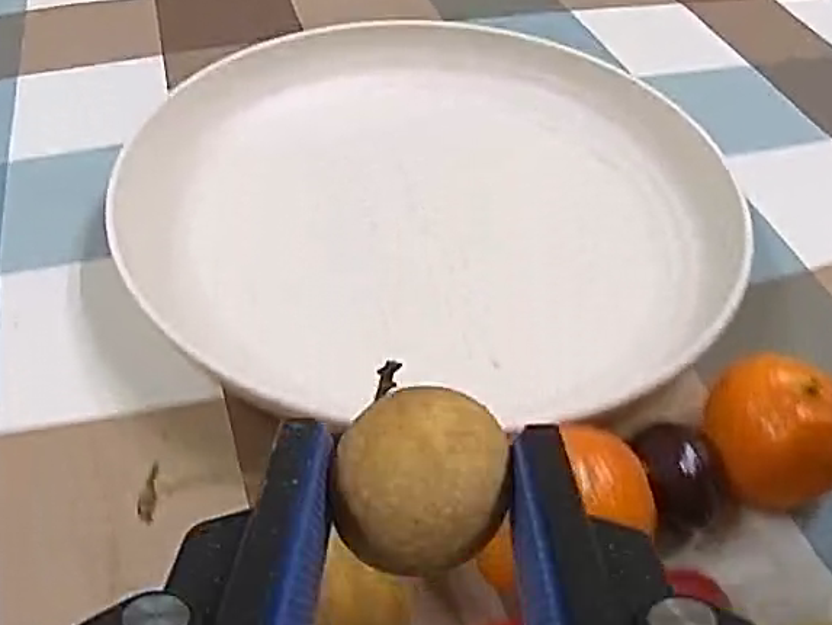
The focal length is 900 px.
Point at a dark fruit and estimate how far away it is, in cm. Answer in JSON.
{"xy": [680, 462], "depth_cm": 25.6}
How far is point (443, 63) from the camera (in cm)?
44.8
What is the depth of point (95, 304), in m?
0.34
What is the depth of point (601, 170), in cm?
40.6
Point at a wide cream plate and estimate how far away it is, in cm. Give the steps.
Location: (495, 214)
Opposite edges: (106, 215), (749, 231)
Size in pixels = sqrt((749 - 106)^2 + (231 - 215)^2) = 643 px
Real size ≈ 25.0 cm
Distance = focal length * real size / size in pixels = 900 * 25.0 / 643 = 35.0 cm
